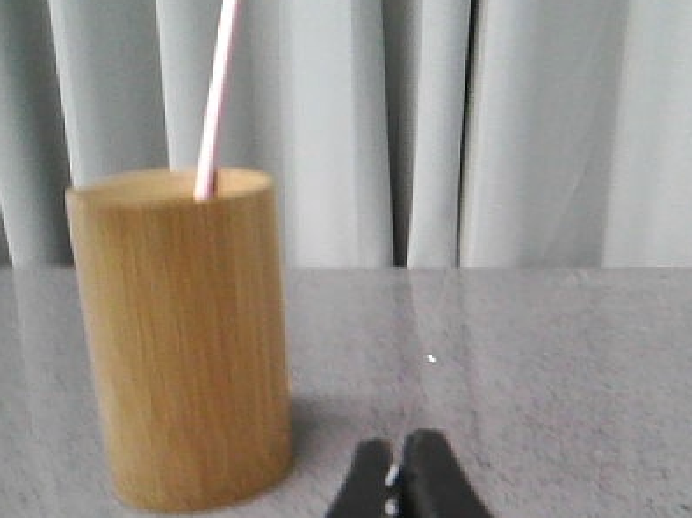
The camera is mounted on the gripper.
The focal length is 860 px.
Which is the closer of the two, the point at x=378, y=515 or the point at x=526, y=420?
Checking the point at x=378, y=515 against the point at x=526, y=420, the one with less depth is the point at x=378, y=515.
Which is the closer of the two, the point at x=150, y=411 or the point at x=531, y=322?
Checking the point at x=150, y=411 against the point at x=531, y=322, the one with less depth is the point at x=150, y=411.
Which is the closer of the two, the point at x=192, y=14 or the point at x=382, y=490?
Checking the point at x=192, y=14 against the point at x=382, y=490, the one with less depth is the point at x=382, y=490.
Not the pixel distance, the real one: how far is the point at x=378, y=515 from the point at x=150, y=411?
Measured point to point, the point at x=378, y=515 and the point at x=150, y=411 are 10.6 inches apart.
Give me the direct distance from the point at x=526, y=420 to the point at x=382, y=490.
The segment joining the point at x=526, y=420 and the point at x=382, y=490 has a length of 13.5 inches.
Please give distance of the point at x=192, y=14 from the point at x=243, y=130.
The point at x=243, y=130 lies at a distance from the point at x=192, y=14 of about 3.9 inches.
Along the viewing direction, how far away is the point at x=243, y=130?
The depth of the point at x=243, y=130 is 28.5 inches.
